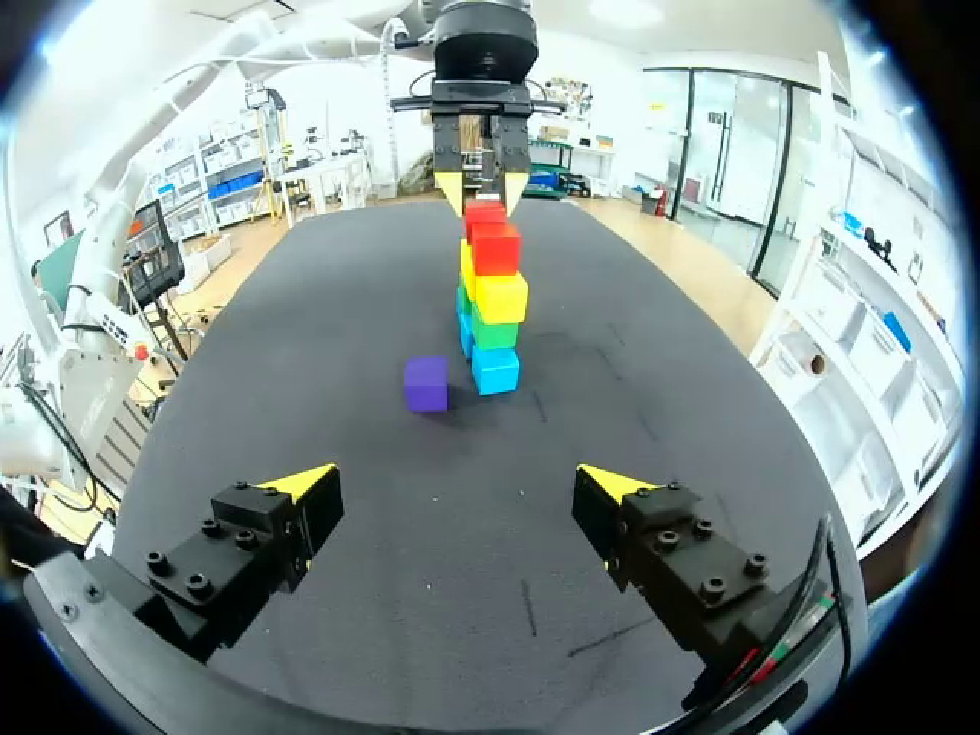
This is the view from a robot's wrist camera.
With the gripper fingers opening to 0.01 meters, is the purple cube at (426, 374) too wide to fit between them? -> Yes
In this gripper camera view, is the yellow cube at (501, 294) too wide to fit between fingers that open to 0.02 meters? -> Yes
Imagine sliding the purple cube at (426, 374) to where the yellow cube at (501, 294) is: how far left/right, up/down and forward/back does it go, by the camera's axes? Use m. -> 0.053 to the right, 0.055 up, 0.016 back
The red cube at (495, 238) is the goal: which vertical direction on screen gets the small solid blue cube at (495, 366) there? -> up
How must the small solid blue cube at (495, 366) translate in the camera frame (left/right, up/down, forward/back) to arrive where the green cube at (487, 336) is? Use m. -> 0.006 to the left, 0.023 up, 0.002 back
